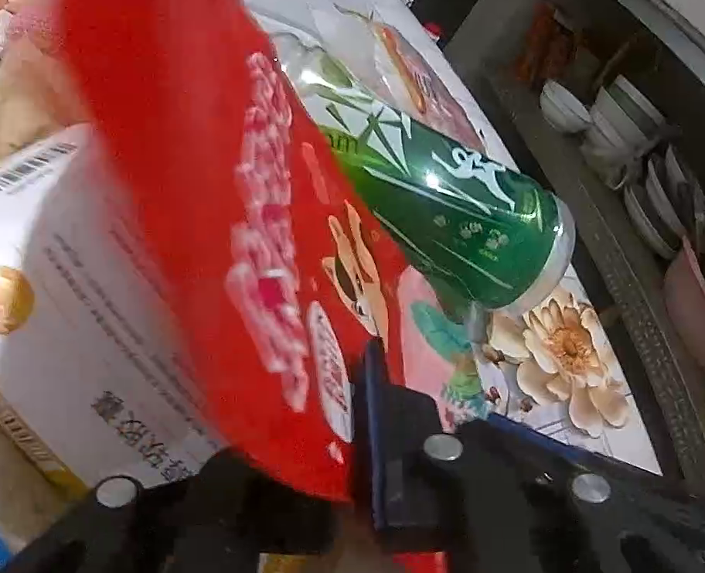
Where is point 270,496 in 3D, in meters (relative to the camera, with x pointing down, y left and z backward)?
(0.038, 0.014, -0.078)

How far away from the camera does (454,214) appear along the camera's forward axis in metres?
0.190

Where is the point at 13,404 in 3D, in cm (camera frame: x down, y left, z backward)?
(2.5, 6.6, -7.4)

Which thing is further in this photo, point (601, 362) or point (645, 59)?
point (645, 59)

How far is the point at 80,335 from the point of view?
0.285 feet

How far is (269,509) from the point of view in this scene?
2.99 inches

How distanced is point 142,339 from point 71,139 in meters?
0.059

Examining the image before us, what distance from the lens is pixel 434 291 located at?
21.2 cm

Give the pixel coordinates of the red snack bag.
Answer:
[220,217]

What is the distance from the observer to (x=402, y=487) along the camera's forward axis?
77mm

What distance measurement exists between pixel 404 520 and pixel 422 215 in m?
0.138

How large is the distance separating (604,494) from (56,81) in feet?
0.597

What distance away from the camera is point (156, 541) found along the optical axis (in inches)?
2.60

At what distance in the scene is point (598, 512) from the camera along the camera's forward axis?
6.3cm

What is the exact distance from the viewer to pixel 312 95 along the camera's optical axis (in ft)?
0.580

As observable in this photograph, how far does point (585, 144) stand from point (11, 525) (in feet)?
3.295

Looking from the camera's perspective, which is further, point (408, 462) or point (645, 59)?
point (645, 59)
